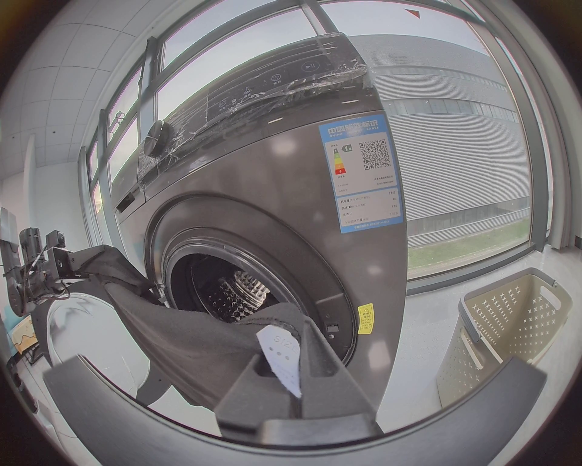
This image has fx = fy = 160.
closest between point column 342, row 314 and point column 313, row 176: Point column 313, row 176.
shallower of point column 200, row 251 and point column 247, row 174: Point column 247, row 174.
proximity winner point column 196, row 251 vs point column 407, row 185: Point column 196, row 251.
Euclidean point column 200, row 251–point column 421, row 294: 105.1 cm.
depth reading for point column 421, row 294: 69.6 cm.
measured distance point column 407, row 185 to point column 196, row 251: 86.3 cm.
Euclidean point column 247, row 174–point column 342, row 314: 20.8 cm.
